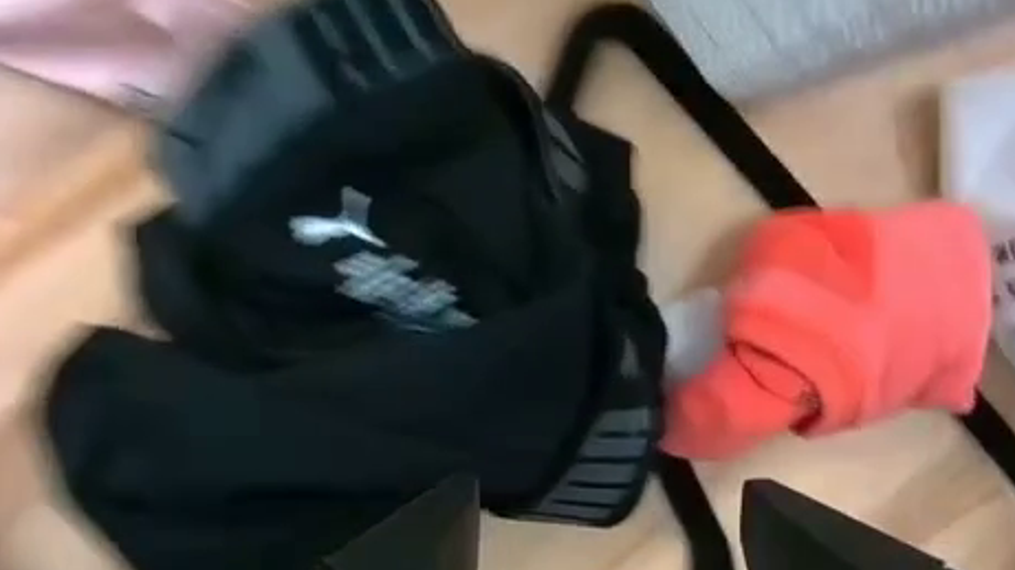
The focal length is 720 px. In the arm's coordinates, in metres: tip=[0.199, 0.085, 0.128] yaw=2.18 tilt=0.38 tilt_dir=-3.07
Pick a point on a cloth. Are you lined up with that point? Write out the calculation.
Cloth: pixel (857, 304)
Spot straight below the gripper: (530, 446)
Gap right in the image ≈ 0.101 m
Gap up in the image ≈ 0.038 m
Image right, in the arm's axes = (cos(yaw), sin(yaw)) = (cos(2.18), sin(2.18)) = (-0.572, 0.820)
Image up, in the arm's axes = (-sin(yaw), cos(yaw)) = (-0.820, -0.572)
Move = gap right * image right + gap up * image up = 0.101 * (-0.572, 0.820) + 0.038 * (-0.820, -0.572) = (-0.089, 0.061) m
Target = tip + move = (0.199, 0.085) + (-0.089, 0.061) = (0.110, 0.146) m
Distance to move = sqrt((-0.089)^2 + 0.061^2) = 0.108 m
Lined up (within 0.02 m)? 0.108 >= 0.02, so no
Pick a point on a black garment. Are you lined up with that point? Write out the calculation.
Black garment: pixel (249, 432)
Spot straight below the gripper: (530, 446)
Gap right in the image ≈ -0.068 m
Gap up in the image ≈ 0.005 m
Image right, in the arm's axes = (cos(yaw), sin(yaw)) = (cos(2.18), sin(2.18)) = (-0.572, 0.820)
Image up, in the arm's axes = (-sin(yaw), cos(yaw)) = (-0.820, -0.572)
Move = gap right * image right + gap up * image up = -0.068 * (-0.572, 0.820) + 0.005 * (-0.820, -0.572) = (0.035, -0.059) m
Target = tip + move = (0.199, 0.085) + (0.035, -0.059) = (0.234, 0.026) m
Distance to move = sqrt(0.035^2 + (-0.059)^2) = 0.069 m
Lined up (within 0.02 m)? 0.069 >= 0.02, so no
